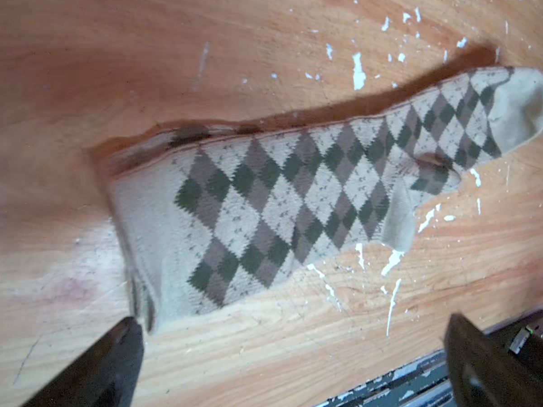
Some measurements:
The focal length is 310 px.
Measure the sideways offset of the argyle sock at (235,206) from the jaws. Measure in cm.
2.5 centimeters to the left
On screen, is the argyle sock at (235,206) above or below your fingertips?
above
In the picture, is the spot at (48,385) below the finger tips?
yes
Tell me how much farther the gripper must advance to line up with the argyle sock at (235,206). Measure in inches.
2.6 inches
